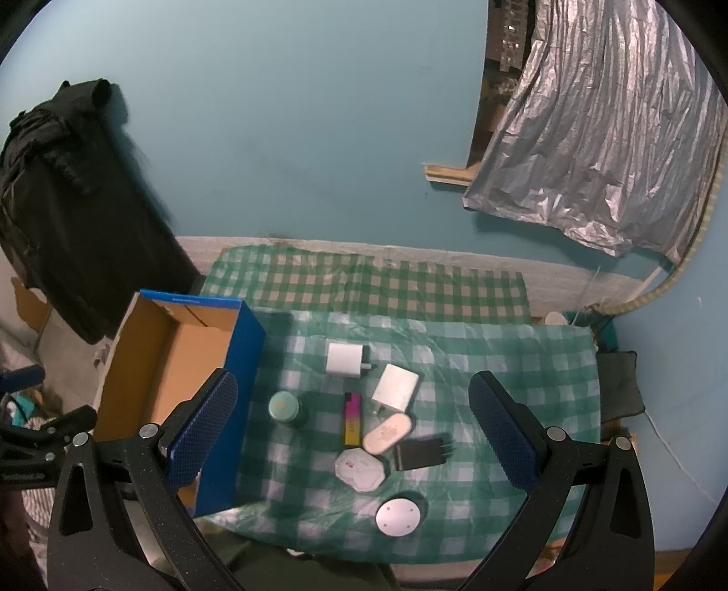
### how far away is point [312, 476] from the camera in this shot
Close to 0.331 m.

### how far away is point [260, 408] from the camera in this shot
Close to 0.389 m.

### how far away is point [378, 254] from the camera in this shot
Close to 0.929 m.

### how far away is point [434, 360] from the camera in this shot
Close to 0.415 m.

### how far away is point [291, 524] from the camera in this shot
Close to 0.288 m.

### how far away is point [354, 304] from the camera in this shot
Close to 0.844 m.

